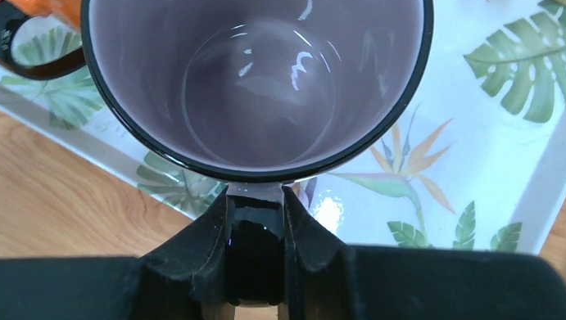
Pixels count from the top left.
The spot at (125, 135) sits 21.5cm from the camera.
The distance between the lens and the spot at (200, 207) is 21.2cm.
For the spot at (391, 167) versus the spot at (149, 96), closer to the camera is the spot at (149, 96).
